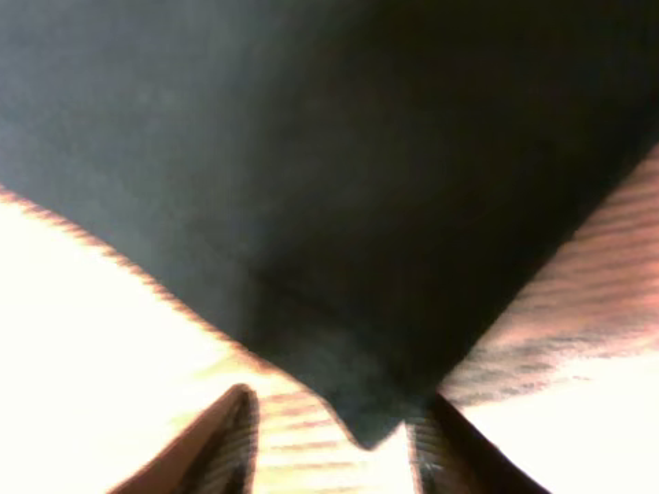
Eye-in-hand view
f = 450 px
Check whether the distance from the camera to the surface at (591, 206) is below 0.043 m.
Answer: no
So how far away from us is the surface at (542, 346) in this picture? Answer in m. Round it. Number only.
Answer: 0.08
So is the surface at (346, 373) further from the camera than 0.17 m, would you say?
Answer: no
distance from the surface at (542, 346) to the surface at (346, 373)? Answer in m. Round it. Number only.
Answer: 0.04
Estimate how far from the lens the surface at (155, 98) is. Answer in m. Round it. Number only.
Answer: 0.08
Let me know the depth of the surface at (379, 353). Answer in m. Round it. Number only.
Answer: 0.09
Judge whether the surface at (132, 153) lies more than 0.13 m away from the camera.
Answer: no
